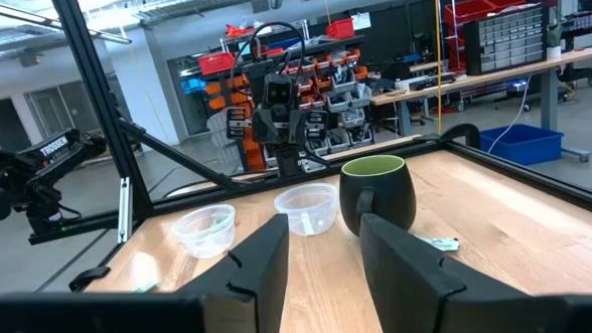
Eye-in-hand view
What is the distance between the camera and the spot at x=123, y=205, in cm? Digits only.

69.4

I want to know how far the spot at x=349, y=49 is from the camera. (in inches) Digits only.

86.1

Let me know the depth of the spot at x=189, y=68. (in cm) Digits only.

508.1

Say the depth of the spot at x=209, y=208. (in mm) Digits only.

579

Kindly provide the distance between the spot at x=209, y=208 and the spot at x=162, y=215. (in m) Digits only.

0.238

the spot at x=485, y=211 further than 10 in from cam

yes

